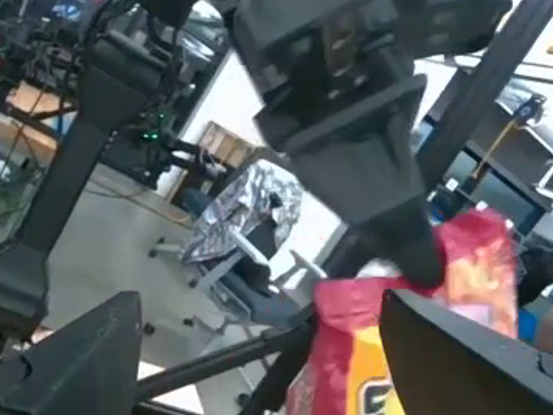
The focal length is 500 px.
distance from camera to the point at 6,201:
270.6 centimeters
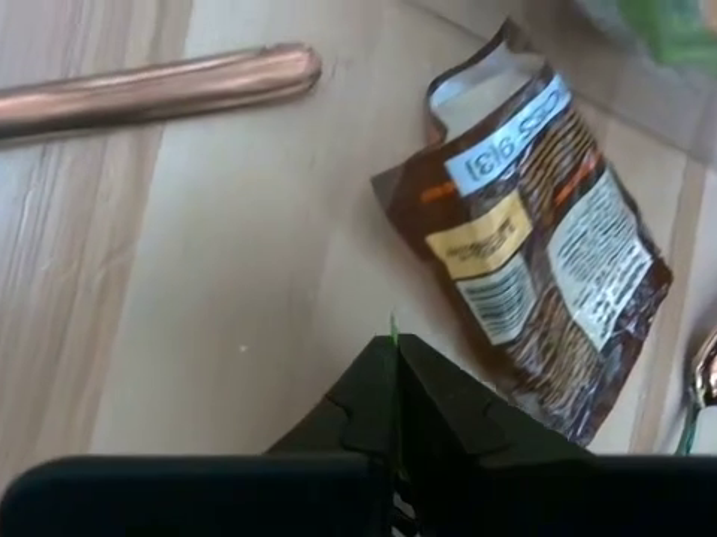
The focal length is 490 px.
distance from camera to the point at 447,93:
12.2 centimeters
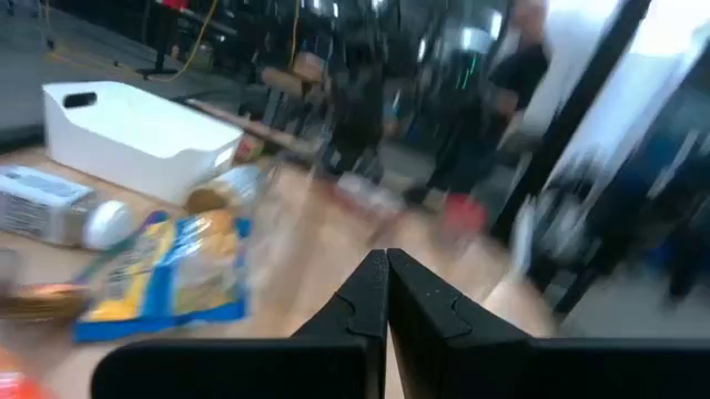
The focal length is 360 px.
distance from camera to the point at 141,26:
449.9 centimeters
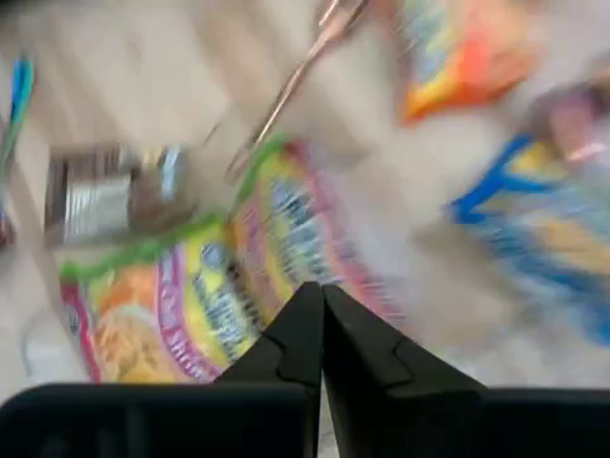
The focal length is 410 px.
distance from camera to the point at 69,66:
36.1 centimeters
